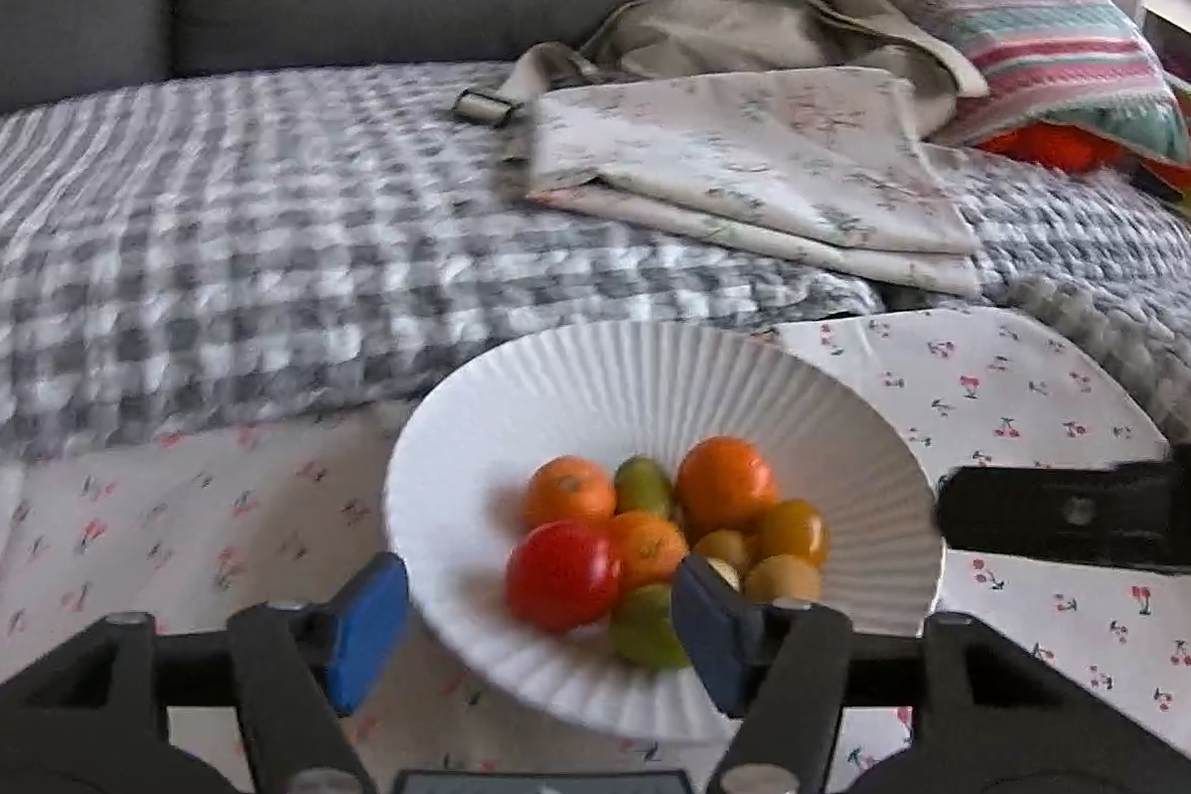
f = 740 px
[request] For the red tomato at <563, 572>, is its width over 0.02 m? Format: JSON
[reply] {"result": true}
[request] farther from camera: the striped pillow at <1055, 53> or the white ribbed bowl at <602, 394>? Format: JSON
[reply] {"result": "striped pillow"}
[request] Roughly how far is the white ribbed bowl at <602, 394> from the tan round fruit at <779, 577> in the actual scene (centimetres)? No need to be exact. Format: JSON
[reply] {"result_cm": 13}
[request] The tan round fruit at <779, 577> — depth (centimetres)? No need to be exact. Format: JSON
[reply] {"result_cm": 24}
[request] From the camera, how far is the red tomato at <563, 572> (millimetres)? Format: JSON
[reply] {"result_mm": 230}
